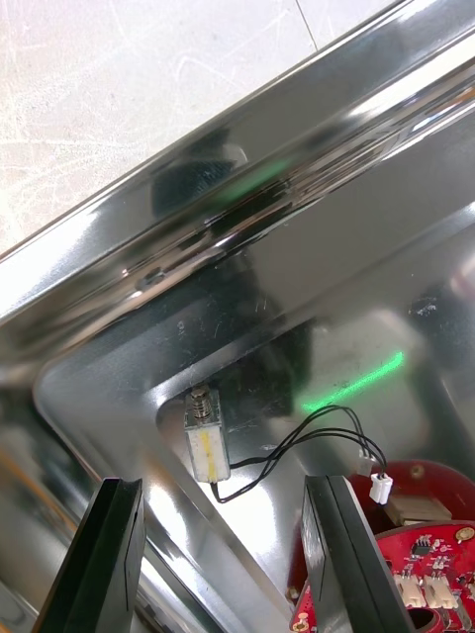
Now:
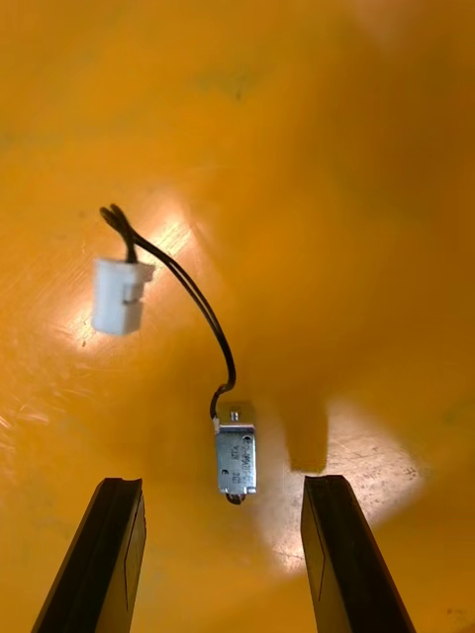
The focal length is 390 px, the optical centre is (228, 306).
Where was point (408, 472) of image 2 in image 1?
out of view
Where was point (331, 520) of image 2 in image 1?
on the gripper
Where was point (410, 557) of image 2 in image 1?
out of view
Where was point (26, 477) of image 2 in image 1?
out of view
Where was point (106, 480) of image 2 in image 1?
on the gripper
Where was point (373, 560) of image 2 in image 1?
on the gripper
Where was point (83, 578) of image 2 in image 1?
on the gripper
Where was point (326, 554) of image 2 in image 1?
on the gripper
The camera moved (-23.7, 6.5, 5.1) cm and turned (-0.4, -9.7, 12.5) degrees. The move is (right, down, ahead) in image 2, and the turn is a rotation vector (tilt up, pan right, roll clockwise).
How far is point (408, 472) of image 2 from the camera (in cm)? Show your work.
Same point in image 1: out of view, so can't triangulate
Depth ~ 11.0 cm
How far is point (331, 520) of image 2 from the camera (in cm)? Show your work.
Same point in image 1: it moves with the camera, so can't triangulate
Depth ~ 8.4 cm
